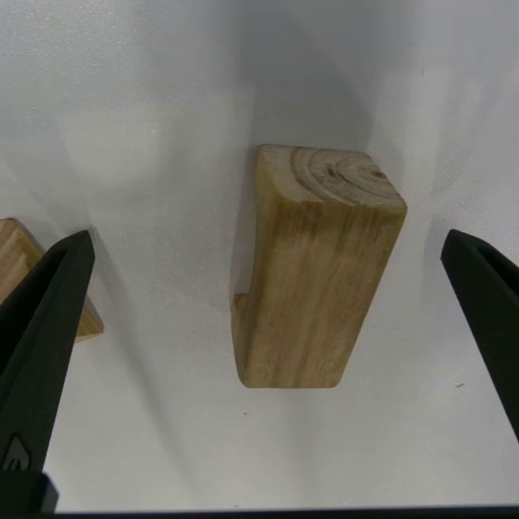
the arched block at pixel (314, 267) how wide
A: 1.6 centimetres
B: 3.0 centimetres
B
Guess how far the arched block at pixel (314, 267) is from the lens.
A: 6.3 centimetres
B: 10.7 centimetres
B
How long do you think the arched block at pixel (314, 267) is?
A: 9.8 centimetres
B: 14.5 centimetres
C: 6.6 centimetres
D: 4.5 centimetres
C
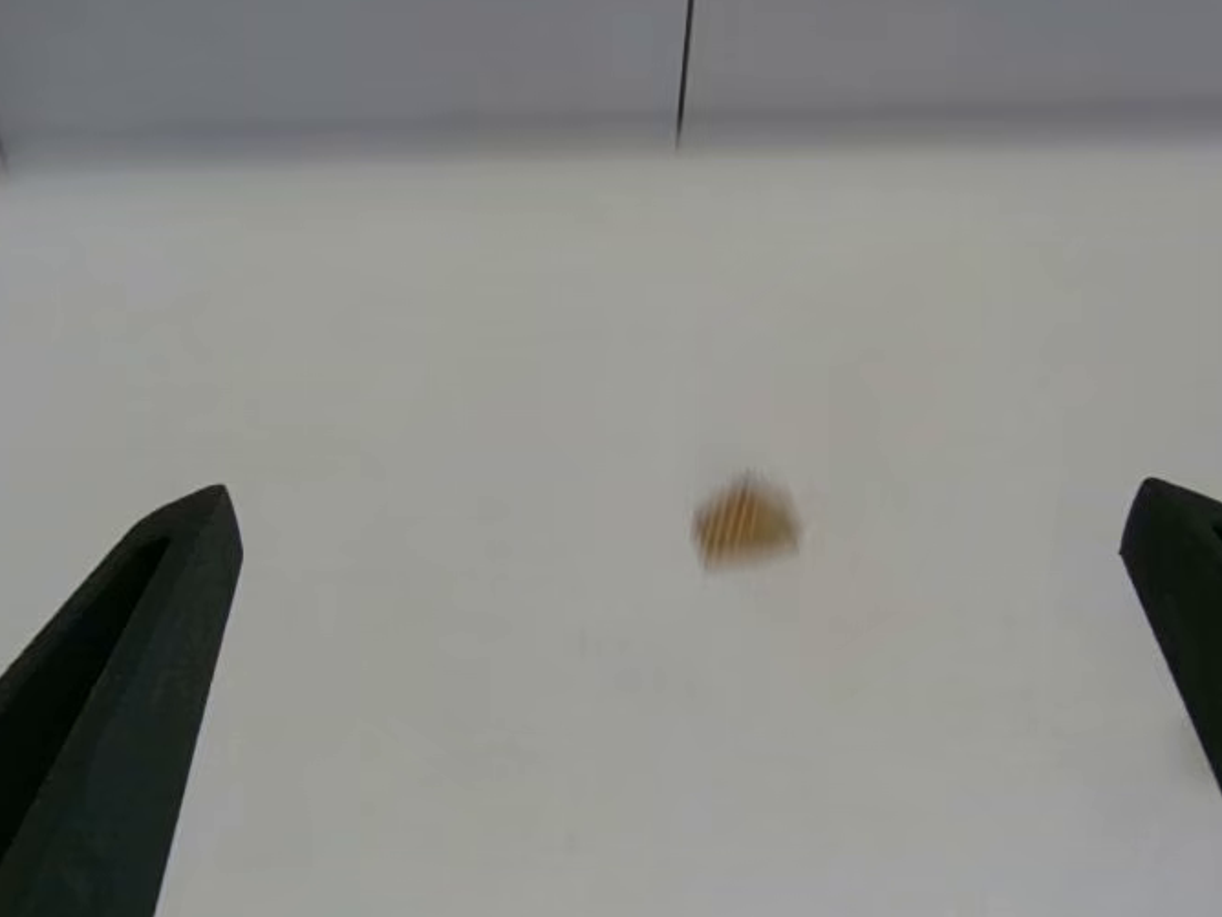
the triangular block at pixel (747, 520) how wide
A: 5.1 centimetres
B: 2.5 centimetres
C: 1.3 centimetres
A
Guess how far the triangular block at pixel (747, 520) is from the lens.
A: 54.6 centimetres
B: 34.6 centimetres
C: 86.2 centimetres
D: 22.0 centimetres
A
